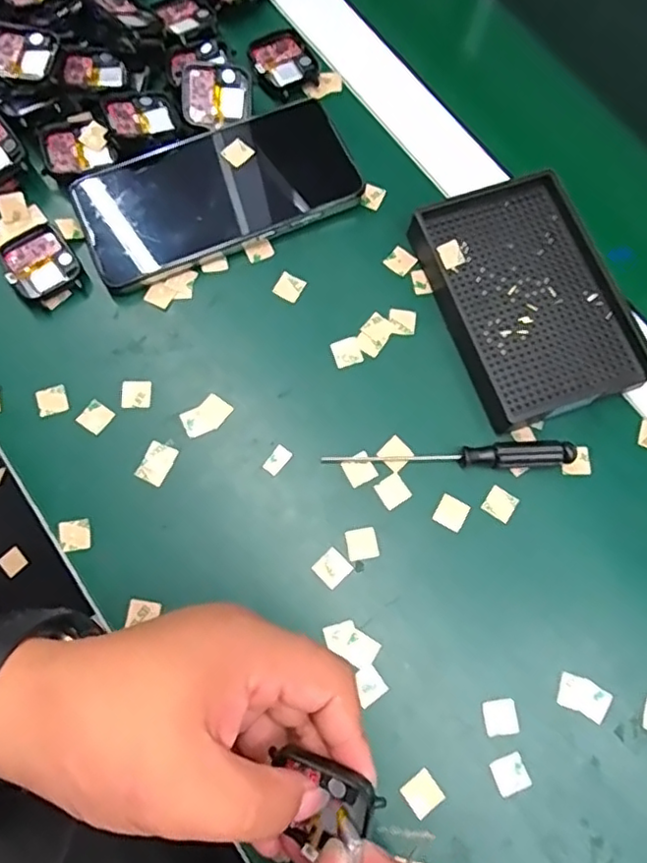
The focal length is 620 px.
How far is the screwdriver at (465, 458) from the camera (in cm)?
33.0
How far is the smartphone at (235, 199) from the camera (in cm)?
37.0
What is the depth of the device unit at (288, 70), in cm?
39.7
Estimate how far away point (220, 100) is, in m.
0.377
